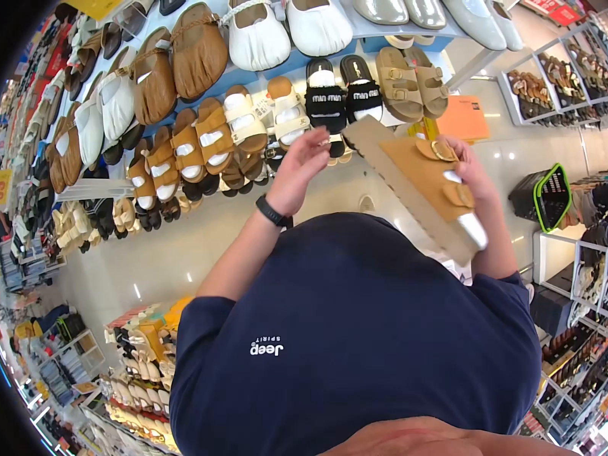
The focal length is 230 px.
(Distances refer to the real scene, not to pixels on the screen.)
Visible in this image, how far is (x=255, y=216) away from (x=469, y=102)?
1.087m

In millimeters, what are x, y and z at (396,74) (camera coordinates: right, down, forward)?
(228, -408, 481)

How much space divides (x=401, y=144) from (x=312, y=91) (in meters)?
0.389

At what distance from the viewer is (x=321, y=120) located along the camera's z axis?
0.579m

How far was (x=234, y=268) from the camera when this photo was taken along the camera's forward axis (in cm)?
36.3

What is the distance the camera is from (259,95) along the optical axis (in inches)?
24.64

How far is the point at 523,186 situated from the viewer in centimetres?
145.3

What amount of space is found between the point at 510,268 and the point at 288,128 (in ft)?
2.007

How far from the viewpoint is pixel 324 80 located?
1.681 feet

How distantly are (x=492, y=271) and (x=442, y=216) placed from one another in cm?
24.6

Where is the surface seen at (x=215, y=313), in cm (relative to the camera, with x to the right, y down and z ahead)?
(-14.0, 12.9, 32.5)

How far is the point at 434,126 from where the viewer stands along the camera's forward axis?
0.810 m

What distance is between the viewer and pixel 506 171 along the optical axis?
1.586 meters

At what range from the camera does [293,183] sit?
0.337 m

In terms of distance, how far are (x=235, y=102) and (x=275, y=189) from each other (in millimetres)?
363

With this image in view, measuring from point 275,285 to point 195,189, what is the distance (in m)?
0.881

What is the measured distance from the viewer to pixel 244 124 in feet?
1.885

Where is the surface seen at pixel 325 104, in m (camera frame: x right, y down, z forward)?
(0.049, -0.325, 0.552)
